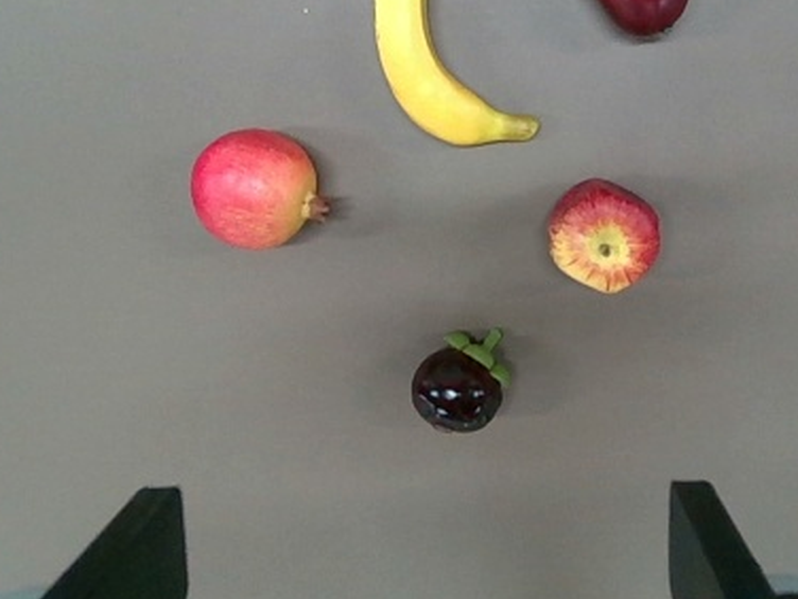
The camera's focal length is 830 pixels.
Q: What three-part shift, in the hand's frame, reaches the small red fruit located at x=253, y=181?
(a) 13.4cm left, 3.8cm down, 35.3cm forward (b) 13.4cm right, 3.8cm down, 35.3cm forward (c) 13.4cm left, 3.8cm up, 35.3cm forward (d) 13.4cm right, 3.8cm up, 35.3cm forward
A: (c) 13.4cm left, 3.8cm up, 35.3cm forward
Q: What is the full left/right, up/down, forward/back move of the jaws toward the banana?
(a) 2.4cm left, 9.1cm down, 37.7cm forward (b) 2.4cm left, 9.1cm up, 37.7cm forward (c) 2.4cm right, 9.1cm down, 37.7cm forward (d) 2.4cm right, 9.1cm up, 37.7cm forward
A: (b) 2.4cm left, 9.1cm up, 37.7cm forward
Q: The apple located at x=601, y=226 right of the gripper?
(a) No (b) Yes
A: (b) Yes
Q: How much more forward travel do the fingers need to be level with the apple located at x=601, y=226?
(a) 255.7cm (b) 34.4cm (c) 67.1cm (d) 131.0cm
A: (b) 34.4cm
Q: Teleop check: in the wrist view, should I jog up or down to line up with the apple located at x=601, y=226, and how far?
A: 1.1cm up
